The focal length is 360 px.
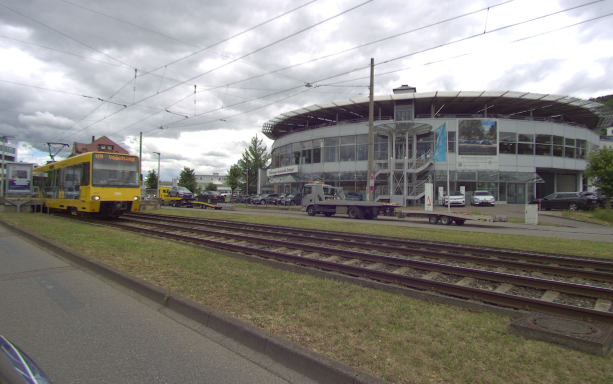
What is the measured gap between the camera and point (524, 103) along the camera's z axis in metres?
42.8

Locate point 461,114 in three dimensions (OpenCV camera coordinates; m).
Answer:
(21.04, -10.15, 48.63)

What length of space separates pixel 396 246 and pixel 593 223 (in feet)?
67.1

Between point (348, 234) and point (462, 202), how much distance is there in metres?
24.8

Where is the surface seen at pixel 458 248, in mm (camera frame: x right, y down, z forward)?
(4515, 1626, 10703)

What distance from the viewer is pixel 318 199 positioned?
28.7m

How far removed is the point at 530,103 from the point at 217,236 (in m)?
43.6

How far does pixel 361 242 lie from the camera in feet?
40.6

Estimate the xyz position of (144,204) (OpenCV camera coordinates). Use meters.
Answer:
(-13.65, 0.98, 30.81)

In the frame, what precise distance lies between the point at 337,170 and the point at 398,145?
810cm

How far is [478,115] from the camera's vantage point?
41.2m

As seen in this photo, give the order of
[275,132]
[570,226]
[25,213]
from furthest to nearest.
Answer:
[275,132] > [25,213] > [570,226]

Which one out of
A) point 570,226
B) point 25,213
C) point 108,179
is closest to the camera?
point 108,179

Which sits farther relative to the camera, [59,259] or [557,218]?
[557,218]

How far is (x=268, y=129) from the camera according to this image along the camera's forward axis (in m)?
60.8

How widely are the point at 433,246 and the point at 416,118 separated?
4365 centimetres

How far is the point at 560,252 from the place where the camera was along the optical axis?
922 centimetres

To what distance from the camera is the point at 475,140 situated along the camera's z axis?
1586 inches

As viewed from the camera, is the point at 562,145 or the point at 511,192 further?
the point at 562,145

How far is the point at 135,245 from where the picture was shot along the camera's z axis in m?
10.2

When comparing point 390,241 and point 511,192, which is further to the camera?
point 511,192

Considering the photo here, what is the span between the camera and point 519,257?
8914mm

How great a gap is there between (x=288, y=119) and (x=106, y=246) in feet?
143
